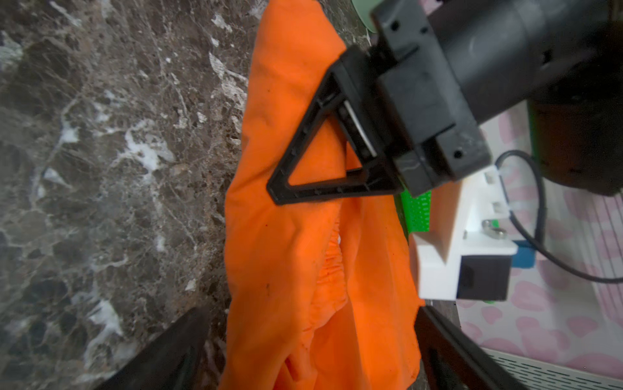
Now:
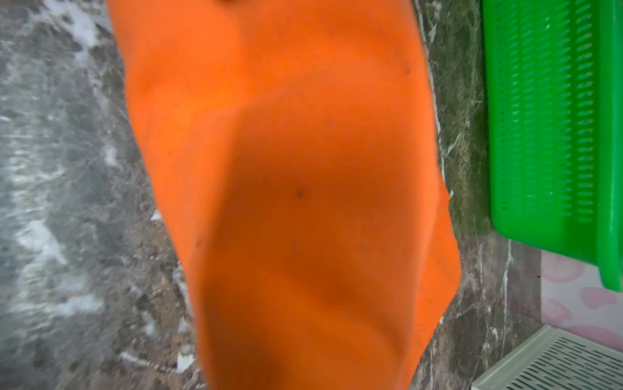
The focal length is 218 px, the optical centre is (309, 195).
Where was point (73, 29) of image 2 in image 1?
[143, 160]
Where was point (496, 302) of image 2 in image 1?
hidden
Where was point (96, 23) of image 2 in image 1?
[158, 155]
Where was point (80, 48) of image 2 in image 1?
[147, 171]
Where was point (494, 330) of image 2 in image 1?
hidden
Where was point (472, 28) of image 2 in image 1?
hidden
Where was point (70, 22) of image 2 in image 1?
[142, 156]
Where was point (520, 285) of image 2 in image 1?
[443, 313]
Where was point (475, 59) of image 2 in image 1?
hidden
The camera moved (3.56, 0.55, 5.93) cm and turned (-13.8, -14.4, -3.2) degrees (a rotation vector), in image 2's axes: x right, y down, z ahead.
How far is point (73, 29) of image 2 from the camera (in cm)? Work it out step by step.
Match in image 1: (143, 160)
Lens distortion: small, but non-square pixels can throw off triangulation
Depth by eye ≈ 9.6 cm
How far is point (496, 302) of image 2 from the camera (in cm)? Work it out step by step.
Match in image 1: hidden, so can't triangulate
Depth by eye ≈ 29.2 cm
